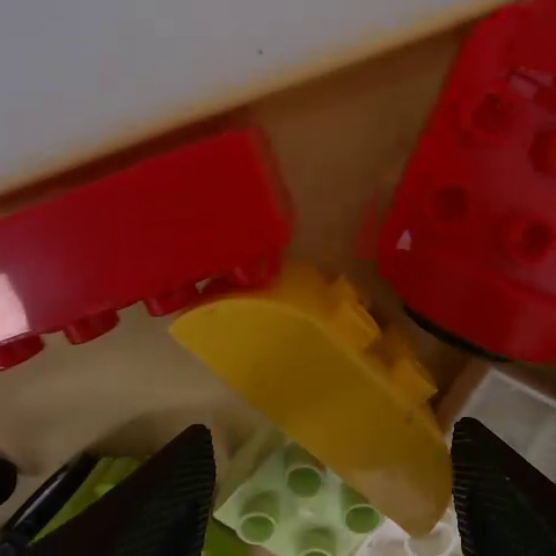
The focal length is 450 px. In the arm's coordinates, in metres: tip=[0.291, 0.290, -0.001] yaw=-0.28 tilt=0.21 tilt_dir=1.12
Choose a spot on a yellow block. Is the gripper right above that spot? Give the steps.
Yellow block: at (322, 394)
Spot straight below the gripper: (334, 446)
Gap right in the picture ≈ -0.002 m
Gap up in the picture ≈ 0.018 m
Picture right, in the arm's axes = (cos(yaw), sin(yaw)) = (cos(-0.28), sin(-0.28)) = (0.961, -0.276)
Picture up, in the arm's axes = (-sin(yaw), cos(yaw)) = (0.276, 0.961)
Move = gap right × picture right + gap up × picture up = -0.002 × (0.961, -0.276) + 0.018 × (0.276, 0.961) = (0.003, 0.018) m
Goal = tip + move = (0.291, 0.290) + (0.003, 0.018) = (0.294, 0.308) m
Length of the move = √(0.003² + 0.018²) = 0.018 m
Lined up (within 0.02 m)? 0.018 < 0.02, so yes
